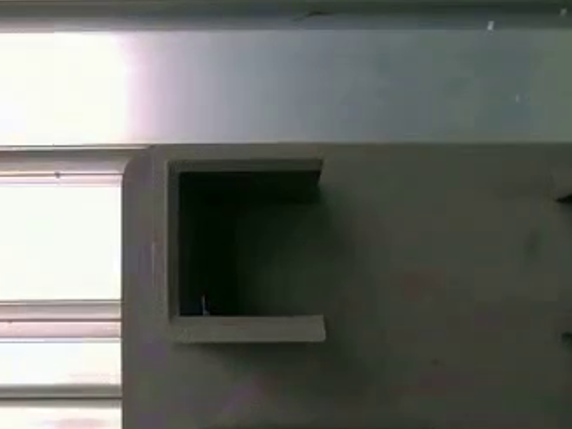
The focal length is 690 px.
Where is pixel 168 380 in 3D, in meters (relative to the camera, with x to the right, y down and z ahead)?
(-0.029, 0.041, 0.167)

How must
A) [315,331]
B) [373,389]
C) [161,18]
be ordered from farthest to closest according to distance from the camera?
[161,18]
[373,389]
[315,331]

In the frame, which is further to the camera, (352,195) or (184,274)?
(352,195)

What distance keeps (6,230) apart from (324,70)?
0.303 ft

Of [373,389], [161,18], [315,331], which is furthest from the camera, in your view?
[161,18]

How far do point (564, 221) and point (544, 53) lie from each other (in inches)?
1.80

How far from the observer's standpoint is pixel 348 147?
17.7 cm

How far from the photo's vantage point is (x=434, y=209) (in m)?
0.17

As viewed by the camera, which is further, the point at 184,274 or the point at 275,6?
the point at 275,6

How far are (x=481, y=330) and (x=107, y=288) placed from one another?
95 mm

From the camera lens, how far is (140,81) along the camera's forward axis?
184 mm

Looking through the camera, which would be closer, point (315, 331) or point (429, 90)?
point (315, 331)

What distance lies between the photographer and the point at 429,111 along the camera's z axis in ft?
0.60

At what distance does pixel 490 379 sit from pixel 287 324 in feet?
0.21

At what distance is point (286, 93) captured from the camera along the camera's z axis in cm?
18.4

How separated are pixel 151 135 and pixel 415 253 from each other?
0.07 m

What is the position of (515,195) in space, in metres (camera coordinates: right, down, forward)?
(0.057, -0.005, 0.175)

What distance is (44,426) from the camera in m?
0.17

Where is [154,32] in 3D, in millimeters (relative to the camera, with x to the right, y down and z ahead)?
(-34, -47, 186)

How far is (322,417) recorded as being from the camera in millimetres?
166

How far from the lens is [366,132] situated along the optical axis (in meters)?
0.18

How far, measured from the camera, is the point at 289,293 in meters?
0.17

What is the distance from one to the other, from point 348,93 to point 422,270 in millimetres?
50
